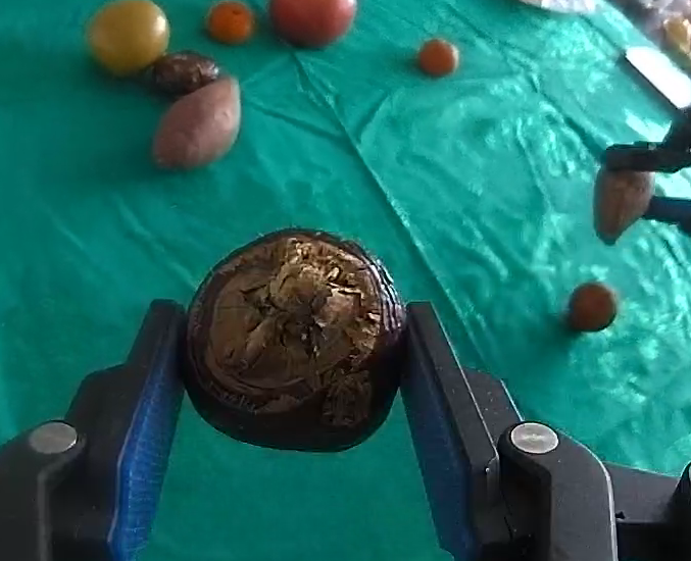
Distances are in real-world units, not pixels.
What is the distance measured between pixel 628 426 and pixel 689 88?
1.922 feet

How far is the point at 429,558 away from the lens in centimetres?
26.4

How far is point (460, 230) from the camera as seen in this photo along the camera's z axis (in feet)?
1.322

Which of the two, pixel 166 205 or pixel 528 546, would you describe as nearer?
pixel 528 546

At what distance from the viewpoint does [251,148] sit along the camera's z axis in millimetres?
378

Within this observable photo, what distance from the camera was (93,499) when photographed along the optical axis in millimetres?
73

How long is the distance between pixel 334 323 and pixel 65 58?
343mm

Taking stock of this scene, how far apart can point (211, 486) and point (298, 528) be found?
4.0cm

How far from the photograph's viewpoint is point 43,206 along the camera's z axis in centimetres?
29.5

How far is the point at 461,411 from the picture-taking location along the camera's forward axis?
0.091 m

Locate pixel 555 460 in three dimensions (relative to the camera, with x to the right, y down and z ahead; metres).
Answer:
(0.028, 0.025, 0.078)

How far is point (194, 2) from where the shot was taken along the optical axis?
45.4 centimetres

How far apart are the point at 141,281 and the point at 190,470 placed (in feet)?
0.319

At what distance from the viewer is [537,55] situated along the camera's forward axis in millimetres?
612

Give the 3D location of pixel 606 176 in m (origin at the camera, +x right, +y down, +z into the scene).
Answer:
(0.166, -0.059, 0.372)

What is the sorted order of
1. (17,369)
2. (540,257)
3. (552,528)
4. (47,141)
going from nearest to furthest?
1. (552,528)
2. (17,369)
3. (47,141)
4. (540,257)

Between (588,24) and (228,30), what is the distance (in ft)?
1.774

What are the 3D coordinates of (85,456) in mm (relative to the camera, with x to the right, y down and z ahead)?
(-34, 25, 77)

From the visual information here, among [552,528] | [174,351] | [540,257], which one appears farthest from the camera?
[540,257]

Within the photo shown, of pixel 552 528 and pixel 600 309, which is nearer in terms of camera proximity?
pixel 552 528

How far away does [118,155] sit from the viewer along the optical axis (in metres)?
0.334

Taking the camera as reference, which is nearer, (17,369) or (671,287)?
(17,369)

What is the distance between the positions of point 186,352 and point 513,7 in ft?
2.267
